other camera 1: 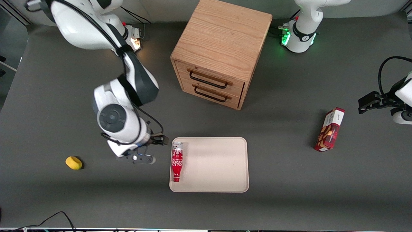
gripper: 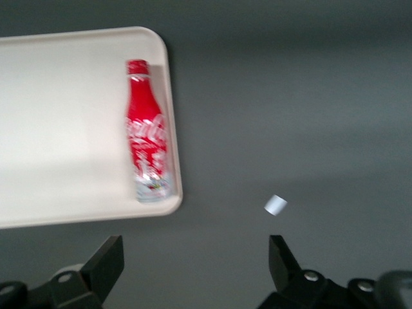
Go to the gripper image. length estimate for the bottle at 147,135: 7.5 inches
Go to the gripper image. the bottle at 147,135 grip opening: 2.0 inches
